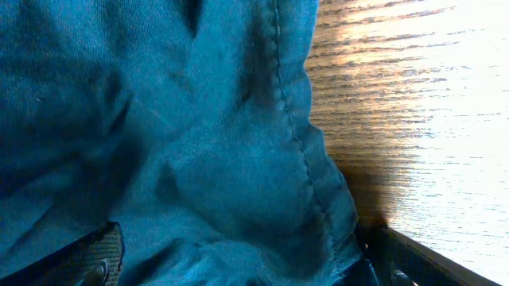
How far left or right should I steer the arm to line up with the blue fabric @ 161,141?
The side offset from the fingertips to the blue fabric works out to 32 mm left.
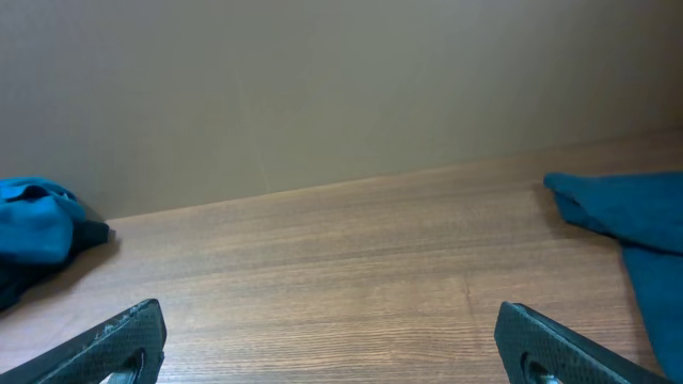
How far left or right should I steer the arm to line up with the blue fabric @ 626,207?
The side offset from the fingertips to the blue fabric @ 626,207 works out to 295 mm right.
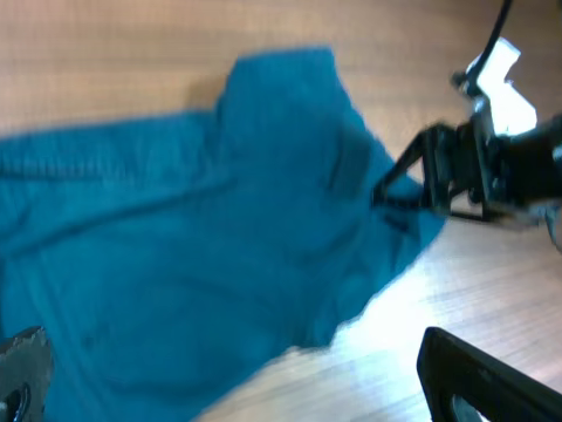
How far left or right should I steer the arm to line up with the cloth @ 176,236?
The side offset from the fingertips to the cloth works out to 52 mm left.
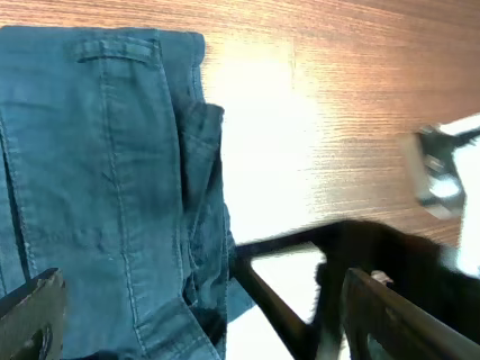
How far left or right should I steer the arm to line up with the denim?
The side offset from the fingertips to the denim works out to 100 mm left.
